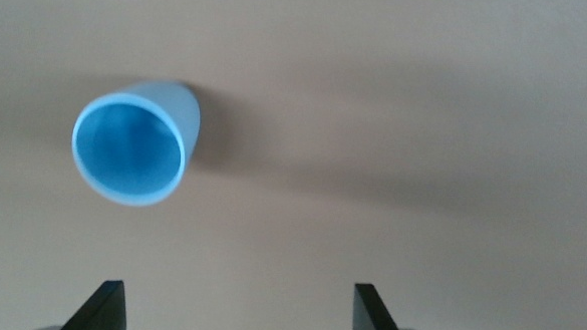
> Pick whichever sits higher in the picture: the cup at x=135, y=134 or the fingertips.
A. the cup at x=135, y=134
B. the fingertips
A
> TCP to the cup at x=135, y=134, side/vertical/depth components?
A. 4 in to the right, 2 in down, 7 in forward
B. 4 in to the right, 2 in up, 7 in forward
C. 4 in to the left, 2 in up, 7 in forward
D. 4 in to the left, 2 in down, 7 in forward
C
